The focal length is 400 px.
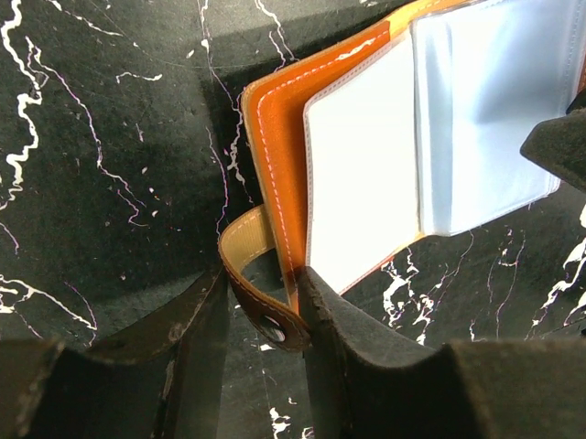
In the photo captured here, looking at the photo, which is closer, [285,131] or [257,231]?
[285,131]

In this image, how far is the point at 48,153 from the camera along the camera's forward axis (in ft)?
0.377

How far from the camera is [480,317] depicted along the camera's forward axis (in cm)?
25.9

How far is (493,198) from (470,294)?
84mm

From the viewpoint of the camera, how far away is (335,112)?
121 mm

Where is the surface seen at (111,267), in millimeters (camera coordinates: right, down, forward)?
(-67, 18, 141)

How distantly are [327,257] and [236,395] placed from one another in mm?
106

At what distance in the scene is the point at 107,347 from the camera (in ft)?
0.226

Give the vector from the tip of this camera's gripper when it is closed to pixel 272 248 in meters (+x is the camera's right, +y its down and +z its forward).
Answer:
(0.004, -0.008, 0.003)

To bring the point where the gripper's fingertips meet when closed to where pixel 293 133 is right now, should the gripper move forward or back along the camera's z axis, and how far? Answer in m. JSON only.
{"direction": "back", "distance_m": 0.034}

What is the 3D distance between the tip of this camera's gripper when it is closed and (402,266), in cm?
8.7

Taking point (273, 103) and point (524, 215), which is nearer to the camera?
point (273, 103)

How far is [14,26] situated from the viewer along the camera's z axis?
97 millimetres

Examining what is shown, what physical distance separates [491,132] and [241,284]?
0.382 ft

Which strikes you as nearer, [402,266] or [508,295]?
[402,266]

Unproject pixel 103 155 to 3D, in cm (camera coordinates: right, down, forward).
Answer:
(-6.0, -2.0, 12.2)

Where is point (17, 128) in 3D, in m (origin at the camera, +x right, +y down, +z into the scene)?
(-0.079, -0.026, 0.109)

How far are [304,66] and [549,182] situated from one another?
140 millimetres

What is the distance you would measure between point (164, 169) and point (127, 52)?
0.124ft

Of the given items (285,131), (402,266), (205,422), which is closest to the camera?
(205,422)

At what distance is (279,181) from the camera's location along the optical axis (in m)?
0.118

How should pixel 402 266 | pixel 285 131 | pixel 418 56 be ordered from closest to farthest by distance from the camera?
pixel 285 131 → pixel 418 56 → pixel 402 266

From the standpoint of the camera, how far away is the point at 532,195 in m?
0.188

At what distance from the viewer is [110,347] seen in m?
0.069

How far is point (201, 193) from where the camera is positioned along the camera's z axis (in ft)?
0.464

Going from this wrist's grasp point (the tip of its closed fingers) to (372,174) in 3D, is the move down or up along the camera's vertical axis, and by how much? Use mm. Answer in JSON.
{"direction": "up", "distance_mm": 36}

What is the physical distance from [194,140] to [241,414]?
0.159 m
